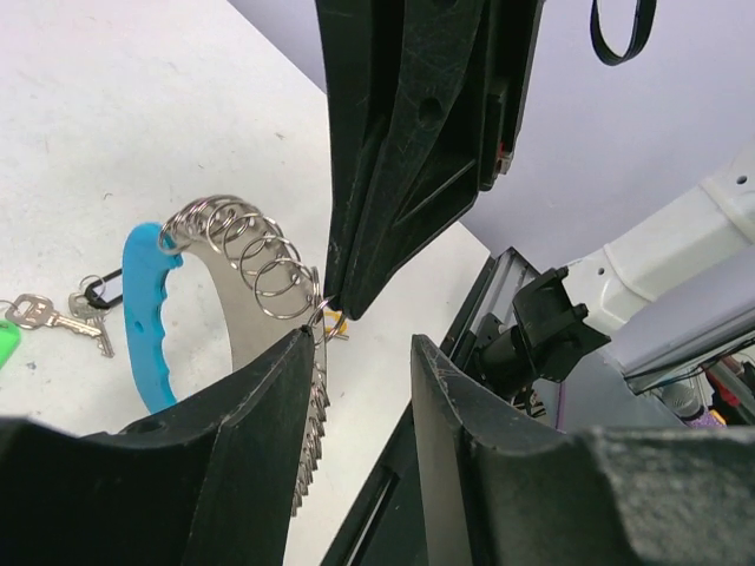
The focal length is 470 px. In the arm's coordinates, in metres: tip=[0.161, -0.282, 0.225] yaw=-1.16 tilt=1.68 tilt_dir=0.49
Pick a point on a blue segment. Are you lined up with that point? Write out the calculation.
Blue segment: at (148, 265)
Going straight down, the gripper lands at: (166, 530)
Gap right in the picture ≈ -0.071 m
Gap up in the picture ≈ 0.066 m
Picture right, in the arm's axes = (cos(yaw), sin(yaw)) = (cos(-1.16), sin(-1.16)) = (0.399, -0.917)
Picture up, in the arm's axes = (-sin(yaw), cos(yaw)) = (0.917, 0.399)
Move = gap right × picture right + gap up × picture up = -0.071 × (0.399, -0.917) + 0.066 × (0.917, 0.399) = (0.032, 0.091) m
Target = tip + move = (0.161, -0.282) + (0.032, 0.091) = (0.193, -0.191) m
Distance to move = √(0.032² + 0.091²) = 0.096 m
Lined up (within 0.02 m)? 0.096 ≥ 0.02, so no
